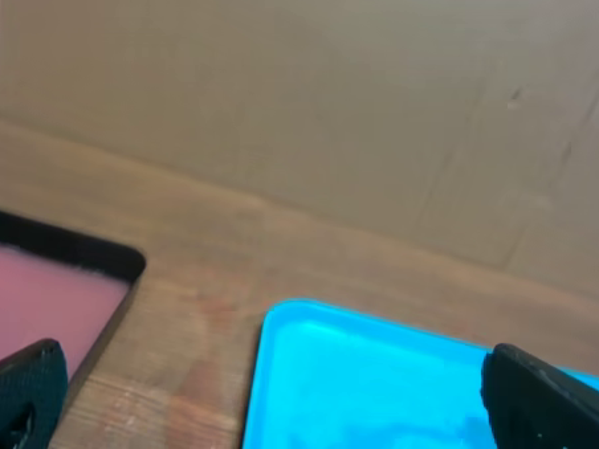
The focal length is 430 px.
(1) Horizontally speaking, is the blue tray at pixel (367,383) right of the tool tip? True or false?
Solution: True.
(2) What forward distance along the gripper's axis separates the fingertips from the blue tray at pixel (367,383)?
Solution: 0.191m.
